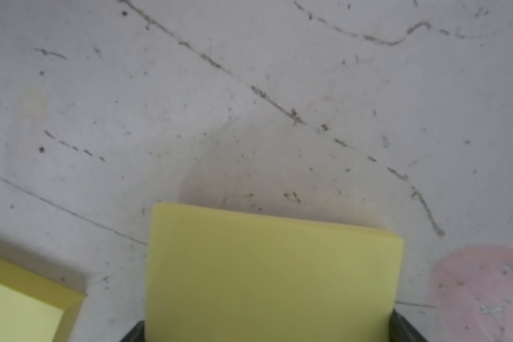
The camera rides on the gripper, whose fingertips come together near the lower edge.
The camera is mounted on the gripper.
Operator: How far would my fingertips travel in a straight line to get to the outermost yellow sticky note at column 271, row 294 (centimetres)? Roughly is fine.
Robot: 2
